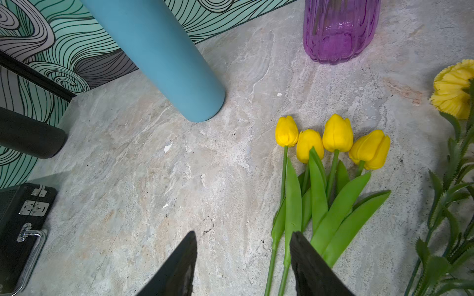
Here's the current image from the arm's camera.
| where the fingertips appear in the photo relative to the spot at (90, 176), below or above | below |
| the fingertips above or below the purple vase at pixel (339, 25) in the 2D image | below |
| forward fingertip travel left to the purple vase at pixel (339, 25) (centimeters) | 22.3 |
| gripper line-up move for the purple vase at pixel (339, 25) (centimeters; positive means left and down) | -13.8, -12.7 |
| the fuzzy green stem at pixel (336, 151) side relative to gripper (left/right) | right |
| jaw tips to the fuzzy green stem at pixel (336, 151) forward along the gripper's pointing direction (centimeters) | 12.5 |
